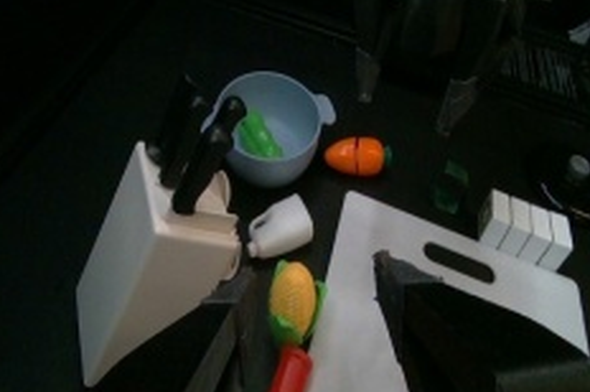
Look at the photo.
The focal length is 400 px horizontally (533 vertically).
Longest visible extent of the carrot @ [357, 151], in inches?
approximately 2.8 in
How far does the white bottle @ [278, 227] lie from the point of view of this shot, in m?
approximately 0.404 m
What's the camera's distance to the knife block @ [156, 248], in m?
approximately 0.256 m
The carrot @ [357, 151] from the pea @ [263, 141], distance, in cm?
approximately 11.2 cm
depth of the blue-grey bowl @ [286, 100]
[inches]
approximately 19.8 in
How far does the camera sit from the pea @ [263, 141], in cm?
approximately 45.7 cm
